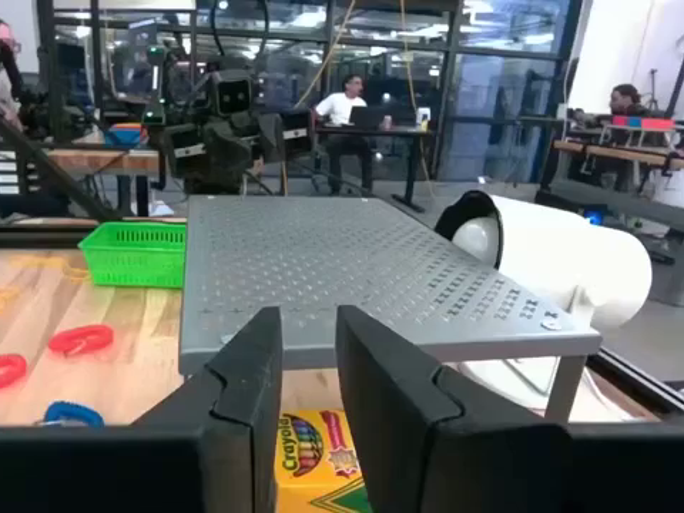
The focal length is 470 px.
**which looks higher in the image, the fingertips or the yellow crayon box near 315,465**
the fingertips

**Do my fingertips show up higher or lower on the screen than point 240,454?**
higher

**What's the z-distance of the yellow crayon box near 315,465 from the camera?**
29.0 cm

